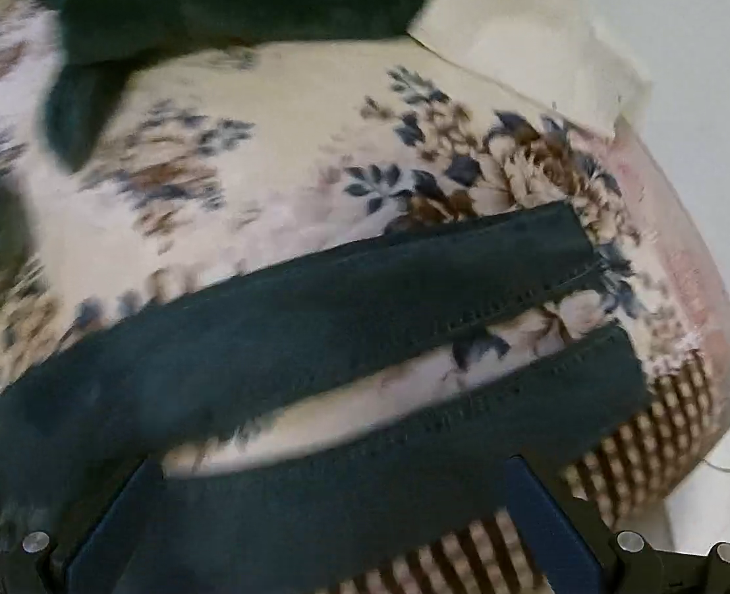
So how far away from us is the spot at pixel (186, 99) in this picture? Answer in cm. It's about 45.4 centimeters away.
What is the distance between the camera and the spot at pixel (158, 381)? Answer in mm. Roughly 373 millimeters.
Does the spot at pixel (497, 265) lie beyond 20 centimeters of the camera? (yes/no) Yes.
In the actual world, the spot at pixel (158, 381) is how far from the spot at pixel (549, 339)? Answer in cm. My estimate is 42.3 centimeters.
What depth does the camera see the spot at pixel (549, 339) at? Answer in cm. It's about 38.8 centimeters away.
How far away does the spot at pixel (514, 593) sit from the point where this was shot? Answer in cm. Looks like 31.7 centimeters.
